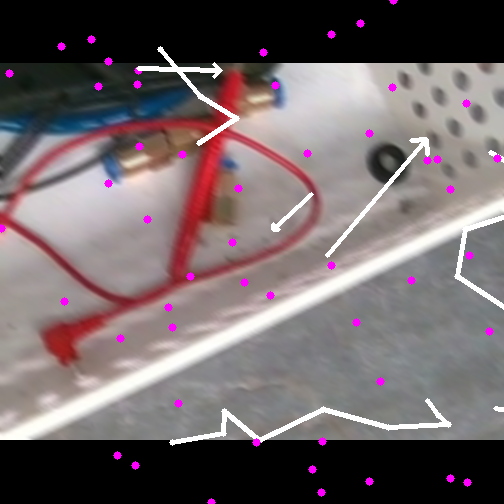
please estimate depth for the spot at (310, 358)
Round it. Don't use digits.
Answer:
Thirty-three centimetres.
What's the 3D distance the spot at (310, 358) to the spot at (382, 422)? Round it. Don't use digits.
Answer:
Four centimetres.
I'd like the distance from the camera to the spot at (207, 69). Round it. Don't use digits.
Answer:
Thirty-one centimetres.
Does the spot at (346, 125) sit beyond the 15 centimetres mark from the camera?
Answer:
Yes.
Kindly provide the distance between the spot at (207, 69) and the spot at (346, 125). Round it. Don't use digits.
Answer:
Eight centimetres.
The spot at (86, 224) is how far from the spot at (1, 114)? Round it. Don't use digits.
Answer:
Five centimetres.
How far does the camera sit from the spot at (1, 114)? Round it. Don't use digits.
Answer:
Twenty-nine centimetres.
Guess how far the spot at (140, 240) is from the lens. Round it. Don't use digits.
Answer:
Thirty-one centimetres.
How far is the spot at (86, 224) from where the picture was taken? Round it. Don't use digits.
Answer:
Thirty-one centimetres.
